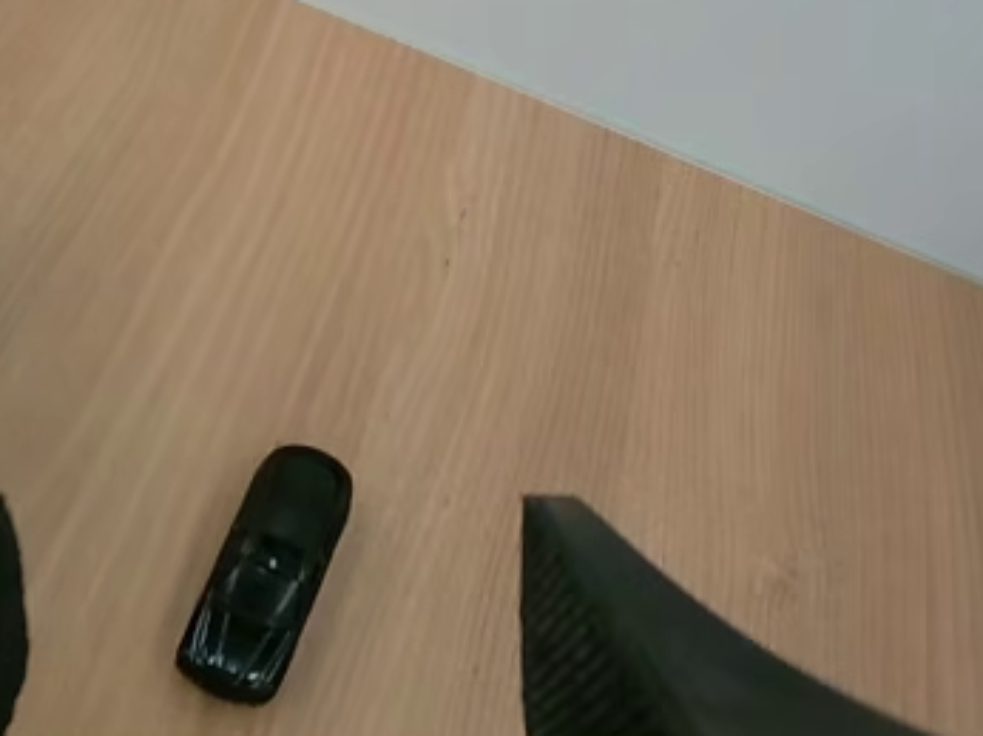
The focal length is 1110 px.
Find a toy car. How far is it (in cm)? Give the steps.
Location: (268, 586)
Edge pixels: (216, 697), (317, 450)
Apparent size = sqrt((317 - 216)^2 + (697 - 450)^2) = 267 px
True size: about 6.8 cm
Depth = focal length * true size / apparent size = 1110 * 6.8 / 267 = 28.3 cm
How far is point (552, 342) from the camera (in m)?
0.374
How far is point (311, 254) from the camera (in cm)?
36.6
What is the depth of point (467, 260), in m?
0.384
